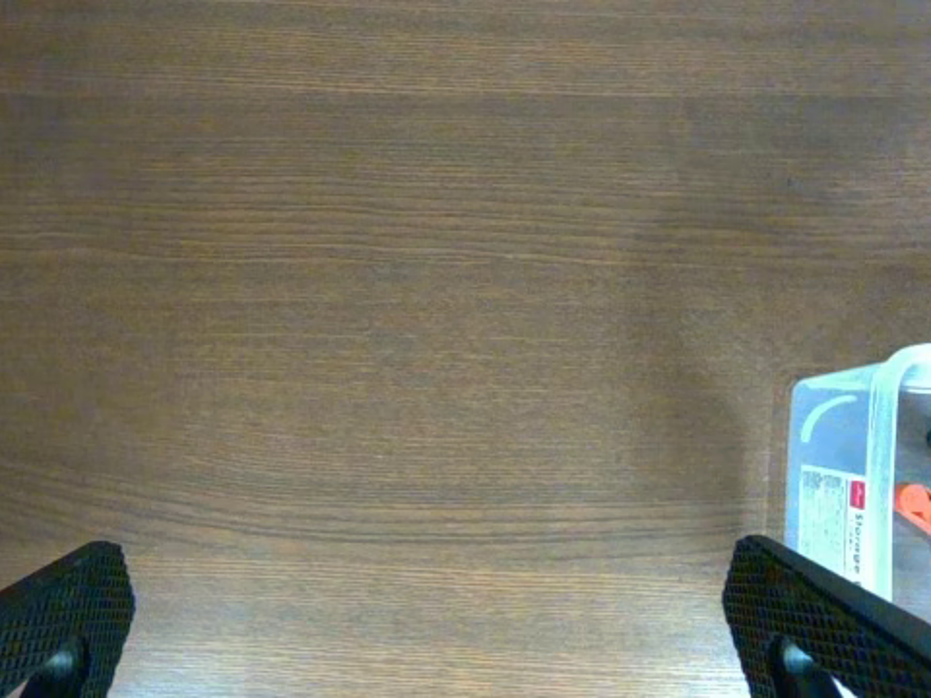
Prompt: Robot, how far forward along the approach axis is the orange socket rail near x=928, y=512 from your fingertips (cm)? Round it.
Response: Around 19 cm

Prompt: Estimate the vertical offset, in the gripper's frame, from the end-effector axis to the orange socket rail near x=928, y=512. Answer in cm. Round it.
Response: Down: 15 cm

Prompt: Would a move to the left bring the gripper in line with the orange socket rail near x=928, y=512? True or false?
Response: False

